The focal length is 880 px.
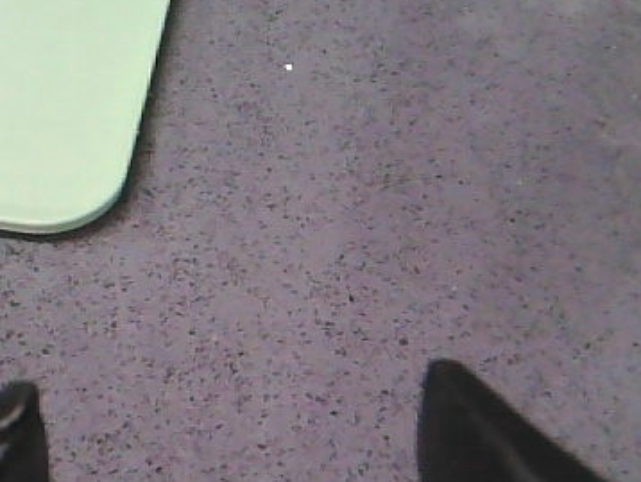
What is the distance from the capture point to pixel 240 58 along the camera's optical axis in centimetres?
44.4

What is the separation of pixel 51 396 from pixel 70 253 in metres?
0.06

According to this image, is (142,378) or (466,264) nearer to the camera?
(142,378)

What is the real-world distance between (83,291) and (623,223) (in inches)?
9.39

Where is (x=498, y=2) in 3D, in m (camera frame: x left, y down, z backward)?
(-0.100, -0.135, -0.508)

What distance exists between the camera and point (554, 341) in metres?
0.36

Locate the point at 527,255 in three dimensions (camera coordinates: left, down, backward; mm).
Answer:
(-87, 6, -389)

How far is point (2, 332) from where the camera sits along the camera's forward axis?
32.2 centimetres

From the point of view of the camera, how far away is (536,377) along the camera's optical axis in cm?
35.1

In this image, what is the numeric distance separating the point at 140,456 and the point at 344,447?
0.07 meters

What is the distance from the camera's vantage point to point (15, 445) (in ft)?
0.31

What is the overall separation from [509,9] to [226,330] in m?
0.27

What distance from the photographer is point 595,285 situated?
384 millimetres

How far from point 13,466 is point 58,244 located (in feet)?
0.89

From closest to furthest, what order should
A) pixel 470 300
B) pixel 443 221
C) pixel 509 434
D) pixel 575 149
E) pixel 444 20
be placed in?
pixel 509 434
pixel 470 300
pixel 443 221
pixel 575 149
pixel 444 20

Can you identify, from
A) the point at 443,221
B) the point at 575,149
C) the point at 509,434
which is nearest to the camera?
the point at 509,434

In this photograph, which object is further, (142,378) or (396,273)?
(396,273)

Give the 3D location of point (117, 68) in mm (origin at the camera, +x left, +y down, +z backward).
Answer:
(99, -84, -421)

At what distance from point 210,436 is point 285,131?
0.16m

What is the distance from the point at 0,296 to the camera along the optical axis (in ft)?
1.09

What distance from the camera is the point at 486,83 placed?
1.506 ft

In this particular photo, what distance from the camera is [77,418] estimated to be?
0.31 metres

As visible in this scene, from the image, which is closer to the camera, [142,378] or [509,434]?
[509,434]
